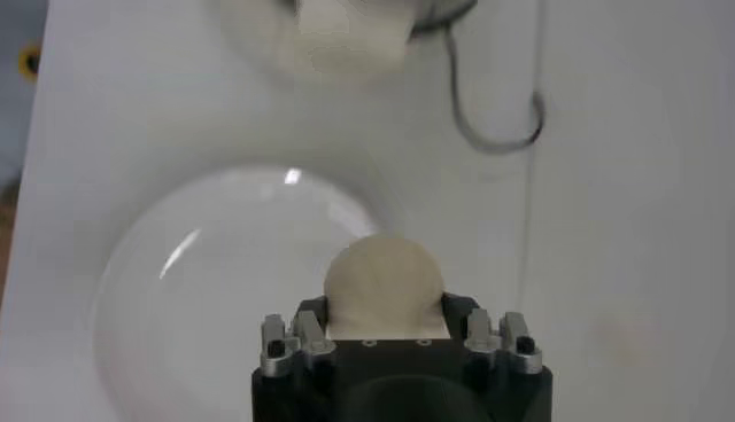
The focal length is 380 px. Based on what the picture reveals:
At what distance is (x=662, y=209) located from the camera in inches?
25.97

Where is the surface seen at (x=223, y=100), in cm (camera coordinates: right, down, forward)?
(-16.1, -12.9, 41.3)

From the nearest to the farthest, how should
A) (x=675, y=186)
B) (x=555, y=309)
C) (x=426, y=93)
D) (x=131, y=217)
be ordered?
(x=131, y=217) → (x=426, y=93) → (x=555, y=309) → (x=675, y=186)

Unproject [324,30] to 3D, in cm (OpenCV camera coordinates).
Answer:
(-3.3, -13.3, 26.6)

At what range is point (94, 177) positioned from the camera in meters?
0.368

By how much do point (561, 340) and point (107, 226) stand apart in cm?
61.4

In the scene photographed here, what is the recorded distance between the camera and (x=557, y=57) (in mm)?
580

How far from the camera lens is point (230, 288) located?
405 millimetres

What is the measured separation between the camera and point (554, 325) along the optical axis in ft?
1.870

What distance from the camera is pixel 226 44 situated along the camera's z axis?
0.415m

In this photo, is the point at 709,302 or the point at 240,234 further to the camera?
the point at 709,302

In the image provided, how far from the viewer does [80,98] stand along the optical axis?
0.366 metres

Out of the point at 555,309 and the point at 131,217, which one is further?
the point at 555,309

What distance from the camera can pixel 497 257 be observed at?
542mm

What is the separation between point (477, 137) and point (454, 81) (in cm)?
8.2

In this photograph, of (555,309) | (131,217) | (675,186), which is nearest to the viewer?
(131,217)

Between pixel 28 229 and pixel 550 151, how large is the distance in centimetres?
64.3

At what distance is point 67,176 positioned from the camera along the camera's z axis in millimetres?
359

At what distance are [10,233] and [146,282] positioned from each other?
36.05 inches

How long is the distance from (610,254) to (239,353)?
0.581 meters

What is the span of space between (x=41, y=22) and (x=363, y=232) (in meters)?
0.840

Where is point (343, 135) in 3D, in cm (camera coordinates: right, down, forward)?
(-3.2, -10.0, 46.3)

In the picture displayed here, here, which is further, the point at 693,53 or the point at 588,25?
the point at 693,53
